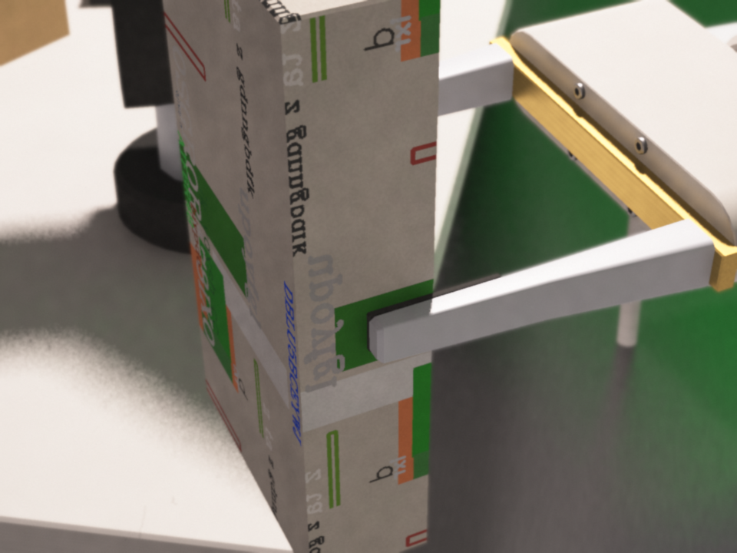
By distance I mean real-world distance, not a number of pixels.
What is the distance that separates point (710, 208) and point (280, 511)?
15.5 centimetres

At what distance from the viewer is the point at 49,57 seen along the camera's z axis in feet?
3.650

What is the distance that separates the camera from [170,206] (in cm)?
82.2

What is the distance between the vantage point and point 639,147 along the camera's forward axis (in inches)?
15.58

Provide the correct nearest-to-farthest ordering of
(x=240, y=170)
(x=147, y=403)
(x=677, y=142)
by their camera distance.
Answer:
(x=240, y=170)
(x=677, y=142)
(x=147, y=403)

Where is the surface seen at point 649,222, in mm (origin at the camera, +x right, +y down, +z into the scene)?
(81, -16, 391)

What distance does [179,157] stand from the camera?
0.838 m

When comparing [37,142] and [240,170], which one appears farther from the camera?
[37,142]

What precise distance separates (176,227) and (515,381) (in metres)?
1.147

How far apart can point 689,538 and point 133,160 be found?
100.9 centimetres

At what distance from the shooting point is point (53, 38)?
1140 mm

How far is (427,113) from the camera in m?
0.316

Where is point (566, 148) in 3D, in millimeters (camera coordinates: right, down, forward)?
(64, -41, 438)

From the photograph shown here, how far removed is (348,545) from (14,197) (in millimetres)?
573

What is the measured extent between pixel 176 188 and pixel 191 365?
145 mm

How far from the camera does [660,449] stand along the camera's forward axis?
177.8cm

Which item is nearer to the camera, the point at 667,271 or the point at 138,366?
the point at 667,271

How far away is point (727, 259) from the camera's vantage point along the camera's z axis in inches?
14.29

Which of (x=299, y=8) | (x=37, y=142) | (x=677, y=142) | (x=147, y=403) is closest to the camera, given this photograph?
(x=299, y=8)

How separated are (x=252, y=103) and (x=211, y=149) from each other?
0.051 m

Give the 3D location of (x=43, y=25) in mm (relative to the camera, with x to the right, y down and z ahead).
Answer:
(-269, -208, 1126)

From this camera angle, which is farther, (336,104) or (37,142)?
(37,142)

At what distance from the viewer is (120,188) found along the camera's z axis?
84.7cm
